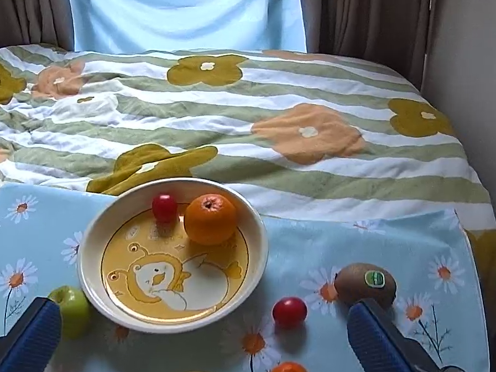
Operator: Toward which side of the image, left or right, must the bowl located at (144, 273) move to be horizontally centred?
Robot: right
Operator: Does the orange located at (212, 216) have a width larger than 4 inches? True or false?
Robot: false
Operator: Across the image, toward the cherry tomato located at (288, 311), which way does the orange located at (212, 216) need to go? Left or right?
Robot: right
